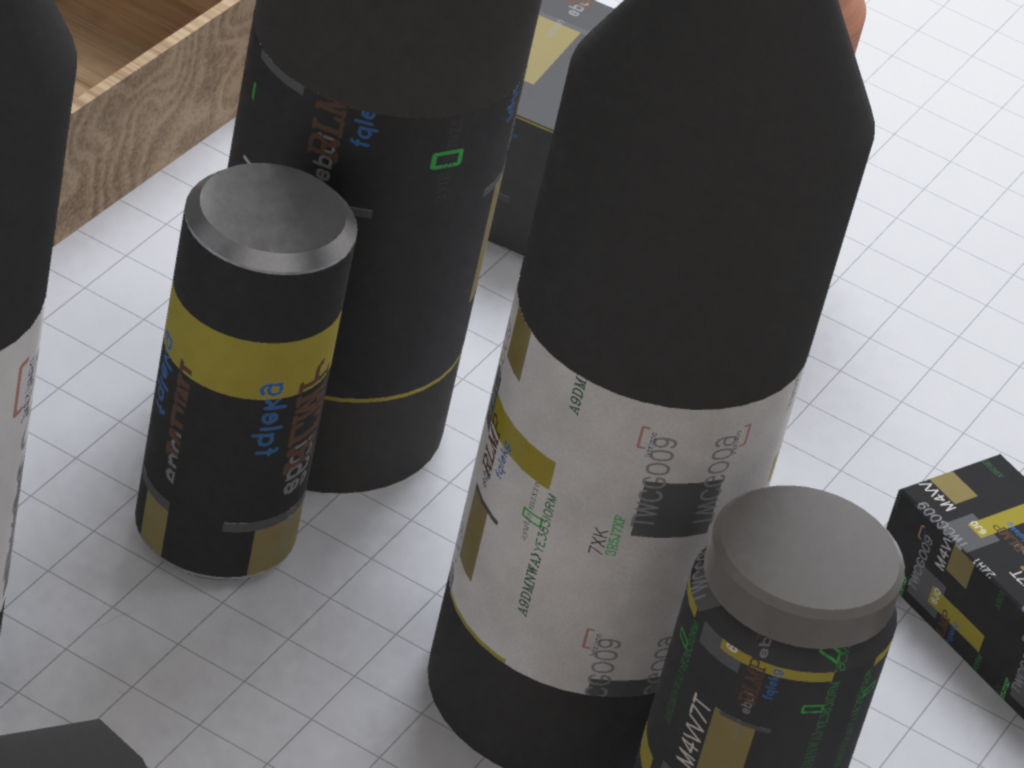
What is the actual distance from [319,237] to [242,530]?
11.0 cm

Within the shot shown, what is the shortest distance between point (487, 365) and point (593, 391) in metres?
0.249

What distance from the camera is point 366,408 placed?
3.970ft

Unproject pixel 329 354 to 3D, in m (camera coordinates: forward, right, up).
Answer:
(1.146, -0.057, 0.009)

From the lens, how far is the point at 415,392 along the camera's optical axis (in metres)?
1.216

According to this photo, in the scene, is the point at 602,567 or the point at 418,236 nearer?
the point at 602,567

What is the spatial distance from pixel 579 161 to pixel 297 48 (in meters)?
0.145

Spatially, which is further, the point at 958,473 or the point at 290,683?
the point at 958,473

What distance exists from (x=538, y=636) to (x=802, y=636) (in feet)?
0.387

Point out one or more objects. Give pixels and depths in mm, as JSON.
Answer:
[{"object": "jar", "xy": [777, 636], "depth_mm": 1020}]

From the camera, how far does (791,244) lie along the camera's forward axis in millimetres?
1020

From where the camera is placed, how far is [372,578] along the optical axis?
1.203 m

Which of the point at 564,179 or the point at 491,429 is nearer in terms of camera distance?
the point at 564,179

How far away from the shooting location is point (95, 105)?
128.2 centimetres

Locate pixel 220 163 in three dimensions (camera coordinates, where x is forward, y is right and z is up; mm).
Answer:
(1362, -107, 81)

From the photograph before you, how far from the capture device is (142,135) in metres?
1.325

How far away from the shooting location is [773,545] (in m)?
1.031

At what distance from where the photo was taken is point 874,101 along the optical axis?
1.475 meters
